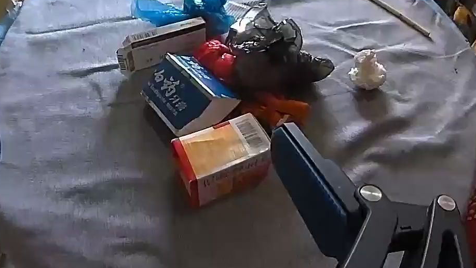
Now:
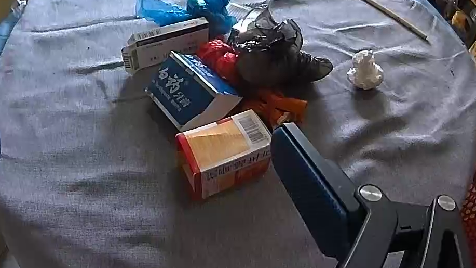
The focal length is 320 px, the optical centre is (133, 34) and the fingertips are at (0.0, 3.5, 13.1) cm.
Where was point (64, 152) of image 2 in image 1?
[58, 157]
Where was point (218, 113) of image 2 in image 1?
[215, 117]
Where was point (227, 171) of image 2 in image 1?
[224, 177]
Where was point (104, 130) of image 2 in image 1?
[98, 134]
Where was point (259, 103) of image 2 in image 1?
[258, 106]
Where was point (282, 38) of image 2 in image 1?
[281, 38]
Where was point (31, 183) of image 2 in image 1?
[24, 190]
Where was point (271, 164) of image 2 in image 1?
[271, 167]
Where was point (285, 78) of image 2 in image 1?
[284, 79]
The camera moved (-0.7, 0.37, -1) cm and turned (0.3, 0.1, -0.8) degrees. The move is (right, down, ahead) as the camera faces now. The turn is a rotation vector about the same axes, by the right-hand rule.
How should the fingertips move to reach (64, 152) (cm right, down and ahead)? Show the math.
Match in image 1: (58, 157)
Lens distortion: too large to triangulate
Depth ~ 33.3 cm
Right of the camera ~ -7.7 cm
Down from the camera ~ 13.1 cm
Offset = (right, down, depth) - fingertips = (-7.7, 13.1, 33.3) - (0.0, 3.5, 13.1) = (-7.7, 9.6, 20.2) cm
Between the fingers? no
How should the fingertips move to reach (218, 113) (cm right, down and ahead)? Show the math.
Match in image 1: (215, 117)
Lens distortion: small
Without the rotation = (215, 117) rotated by (-0.3, -0.1, 0.8) degrees = (213, 120)
Parallax in y = 120 - 113 = 7 px, too small to triangulate
Depth ~ 31.3 cm
Right of the camera ~ 8.7 cm
Down from the camera ~ 8.1 cm
Offset = (right, down, depth) - fingertips = (8.7, 8.1, 31.3) - (0.0, 3.5, 13.1) = (8.7, 4.6, 18.2) cm
Between the fingers? no
